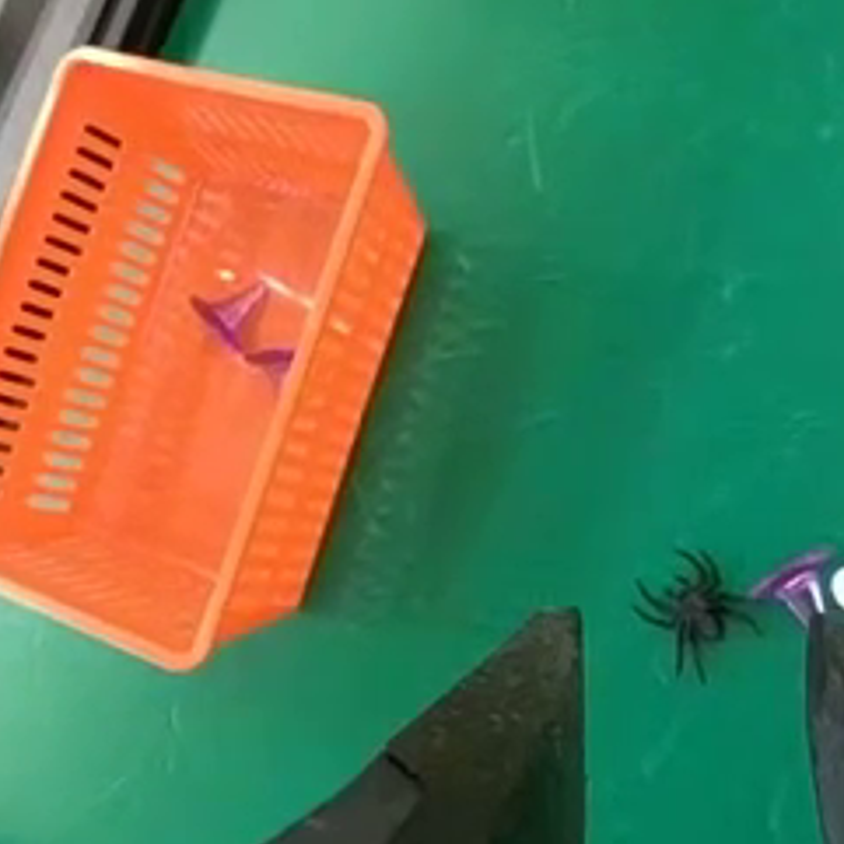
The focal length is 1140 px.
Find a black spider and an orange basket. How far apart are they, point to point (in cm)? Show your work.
Black spider: pixel (698, 607), depth ~ 30.1 cm
Orange basket: pixel (208, 243), depth ~ 36.5 cm
Difference across the image ~ 18.7 cm
Depth difference = 36.5 - 30.1 = 6.4 cm
Total distance = sqrt(difference across the image**2 + depth difference**2) = sqrt(18.7**2 + 6.4**2) = 19.8 cm
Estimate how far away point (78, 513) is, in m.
0.358
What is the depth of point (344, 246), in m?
0.288
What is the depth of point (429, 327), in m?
0.341
